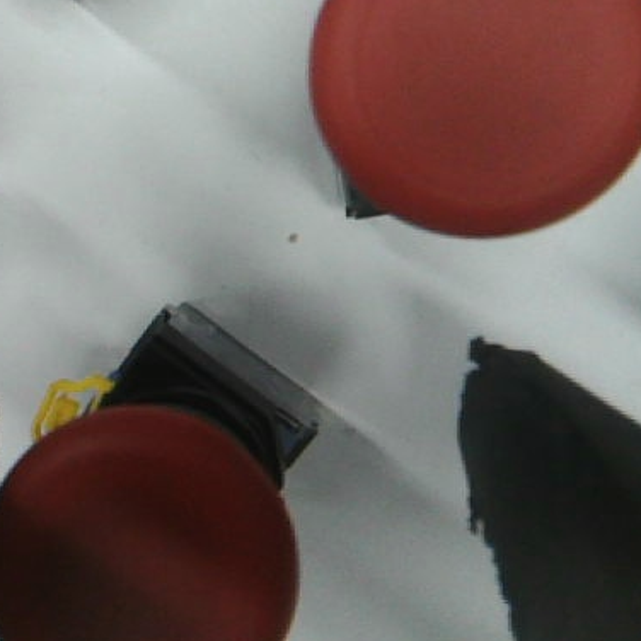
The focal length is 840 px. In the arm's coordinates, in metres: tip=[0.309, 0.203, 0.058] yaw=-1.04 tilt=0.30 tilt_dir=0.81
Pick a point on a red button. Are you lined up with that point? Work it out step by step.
Red button: pixel (142, 537)
Where the gripper would land: (220, 460)
Gap right in the image: about -0.008 m
Gap up in the image: about -0.004 m
Image right, in the arm's axes = (cos(yaw), sin(yaw)) = (cos(-1.04), sin(-1.04)) = (0.506, -0.862)
Image up, in the arm's axes = (-sin(yaw), cos(yaw)) = (0.862, 0.506)
Move = gap right * image right + gap up * image up = -0.008 * (0.506, -0.862) + (-0.004) * (0.862, 0.506) = (-0.007, 0.005) m
New position = tip + move = (0.309, 0.203) + (-0.007, 0.005) = (0.302, 0.208) m
Length of the move = sqrt((-0.007)^2 + 0.005^2) = 0.009 m
Lined up (within 0.02 m)? 0.009 < 0.02, so yes
